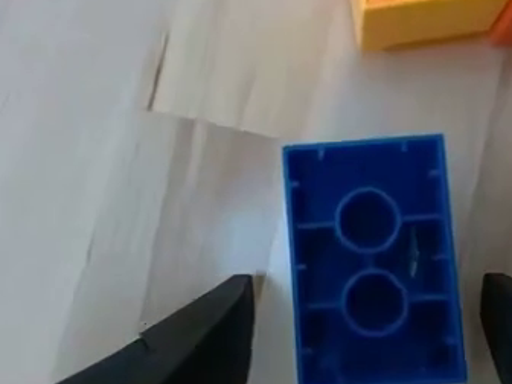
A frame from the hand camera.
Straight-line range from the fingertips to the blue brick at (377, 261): 14 mm.
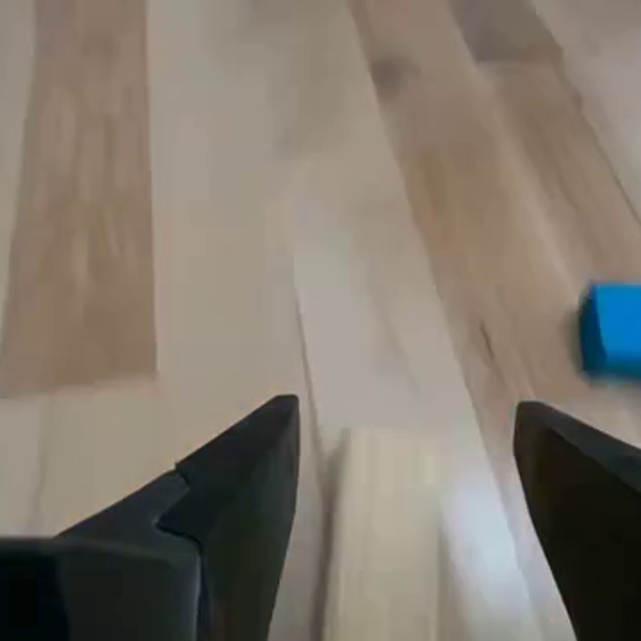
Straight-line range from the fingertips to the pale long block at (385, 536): 52 mm.
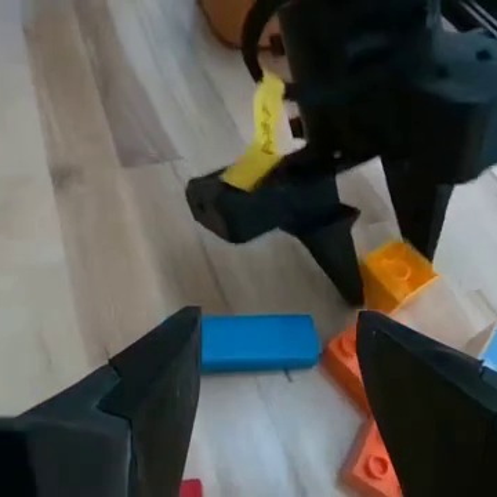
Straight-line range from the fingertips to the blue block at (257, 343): 113 mm.
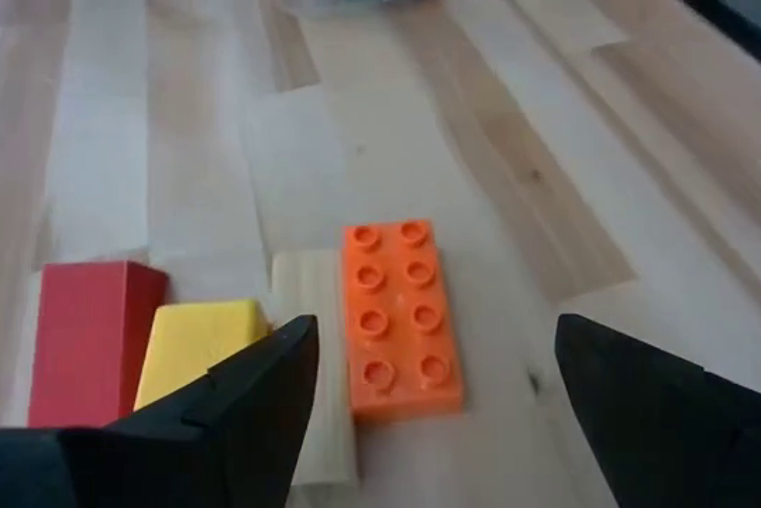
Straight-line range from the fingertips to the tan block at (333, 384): 54 mm.
